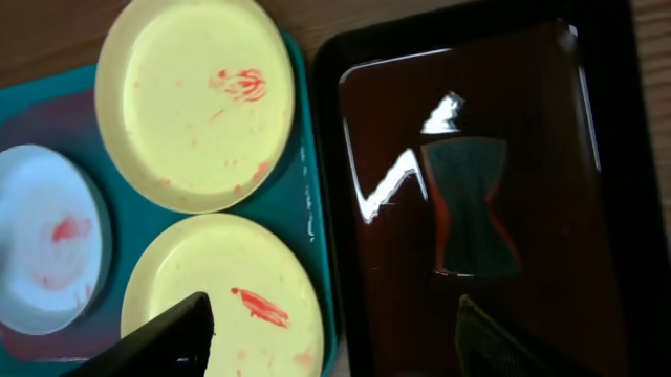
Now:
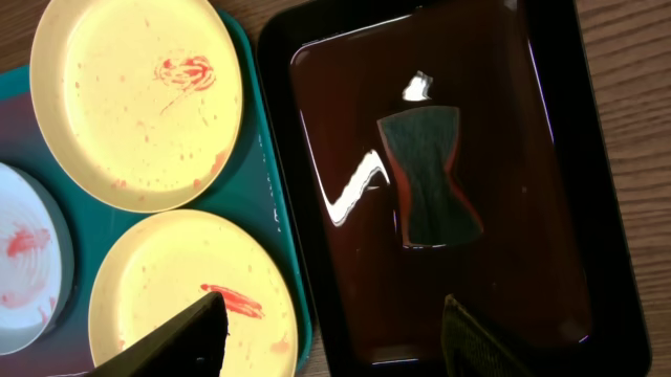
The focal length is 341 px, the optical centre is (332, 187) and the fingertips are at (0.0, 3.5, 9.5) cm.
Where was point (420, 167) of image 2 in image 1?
[462, 196]
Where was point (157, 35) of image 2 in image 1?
[216, 46]
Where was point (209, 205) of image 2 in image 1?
[247, 212]
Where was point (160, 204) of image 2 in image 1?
[201, 206]
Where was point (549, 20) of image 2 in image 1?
[608, 62]
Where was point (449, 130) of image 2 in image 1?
[494, 162]
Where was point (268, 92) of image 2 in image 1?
[318, 109]
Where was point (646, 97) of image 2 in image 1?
out of view
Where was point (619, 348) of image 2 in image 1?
out of view
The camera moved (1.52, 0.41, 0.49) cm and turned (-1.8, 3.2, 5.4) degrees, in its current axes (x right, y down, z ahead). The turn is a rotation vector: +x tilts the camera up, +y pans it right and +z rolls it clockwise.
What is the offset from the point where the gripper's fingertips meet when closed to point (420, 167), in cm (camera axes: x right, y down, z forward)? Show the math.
In image 1: (462, 196)
Lens distortion: small
Corrected for the turn = (462, 196) rotated by (1.8, -3.2, -5.4) degrees = (440, 174)
Shift in x = 440 - 420 = 20 px
Pixels from centre = 440 - 332 = 108 px
Depth = (focal length × move right - pixels from centre × move ahead) / shift = (341 × 1.52 - 108 × 0.49) / 20 = (518.32 - 52.92) / 20 = 465.4 / 20 = 23.3 cm
Right of the camera = (x - centre x) × depth / focal length = (420 - 332) × 23.3 / 341 = 6.0 cm
Down from the camera = (y - centre y) × depth / focal length = (167 - 187) × 23.3 / 341 = -1.4 cm
Offset = (right, down, depth) - fingertips = (6.0, -1.4, 23.3) - (0.0, 3.5, 9.5) = (6.0, -4.9, 13.8) cm
Would the fingertips close on that exact spot? no
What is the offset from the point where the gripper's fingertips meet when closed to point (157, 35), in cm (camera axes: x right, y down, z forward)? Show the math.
In image 1: (216, 46)
Lens distortion: small
Corrected for the turn = (216, 46) rotated by (1.8, -3.2, -5.4) degrees = (179, 43)
Shift in x = 179 - 157 = 22 px
Pixels from centre = 179 - 332 = -153 px
Depth = (focal length × move right - pixels from centre × move ahead) / shift = (341 × 1.52 - (-153) × 0.49) / 22 = (518.32 - (-74.97)) / 22 = 593.29 / 22 = 27.0 cm
Right of the camera ≈ -14.0 cm
Down from the camera ≈ -12.2 cm
Offset = (right, down, depth) - fingertips = (-14.0, -12.2, 27.0) - (0.0, 3.5, 9.5) = (-14.0, -15.7, 17.5) cm
Would the fingertips close on that exact spot? no
